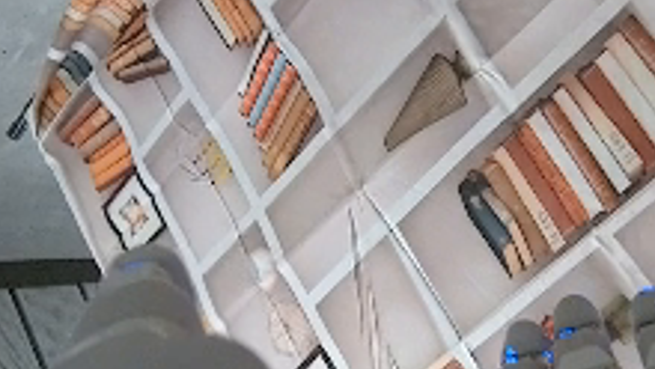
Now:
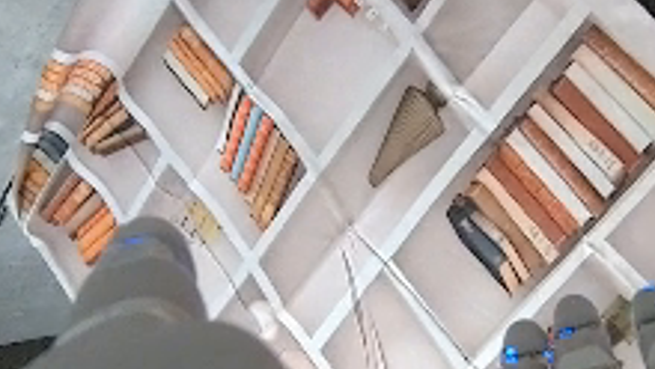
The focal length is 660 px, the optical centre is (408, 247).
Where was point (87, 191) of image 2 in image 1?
[106, 117]
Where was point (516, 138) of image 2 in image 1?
[537, 120]
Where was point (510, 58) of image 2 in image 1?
[542, 37]
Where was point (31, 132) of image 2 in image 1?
[57, 50]
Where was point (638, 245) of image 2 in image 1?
[646, 245]
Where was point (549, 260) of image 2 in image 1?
[555, 248]
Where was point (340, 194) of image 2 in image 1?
[354, 154]
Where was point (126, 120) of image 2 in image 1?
[152, 51]
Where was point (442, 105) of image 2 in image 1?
[467, 77]
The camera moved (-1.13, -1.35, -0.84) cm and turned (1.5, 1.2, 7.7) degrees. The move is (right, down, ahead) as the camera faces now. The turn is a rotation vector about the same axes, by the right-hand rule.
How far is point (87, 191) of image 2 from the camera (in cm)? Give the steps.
Match in image 1: (106, 117)
Lens distortion: small, but non-square pixels can throw off triangulation
Depth: about 103.5 cm
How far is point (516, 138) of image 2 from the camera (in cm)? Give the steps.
Match in image 1: (537, 120)
Lens distortion: small, but non-square pixels can throw off triangulation
Depth: about 73.3 cm
